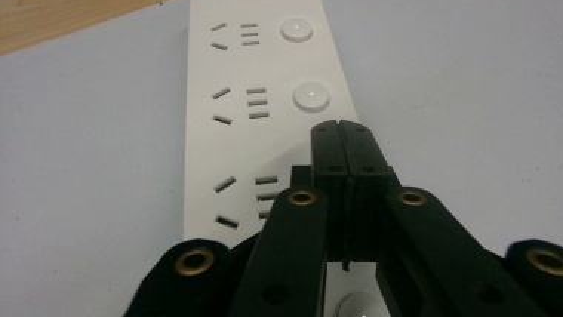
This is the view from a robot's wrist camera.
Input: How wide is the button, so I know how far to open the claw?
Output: Roughly 15 mm.
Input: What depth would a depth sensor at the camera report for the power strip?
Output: Roughly 121 mm.
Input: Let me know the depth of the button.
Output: Roughly 131 mm.
